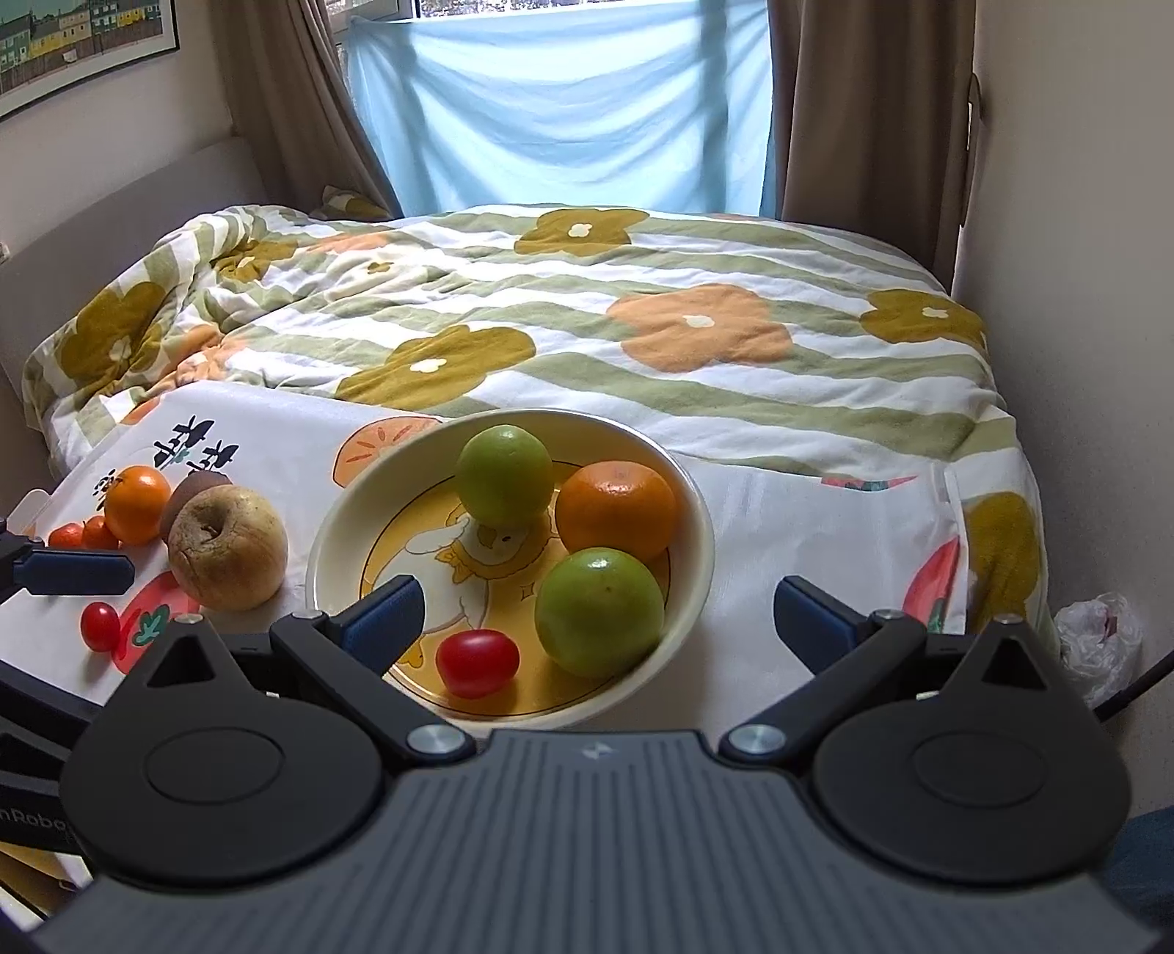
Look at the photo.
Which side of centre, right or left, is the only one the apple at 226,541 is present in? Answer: left
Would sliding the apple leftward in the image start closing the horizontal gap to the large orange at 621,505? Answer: no
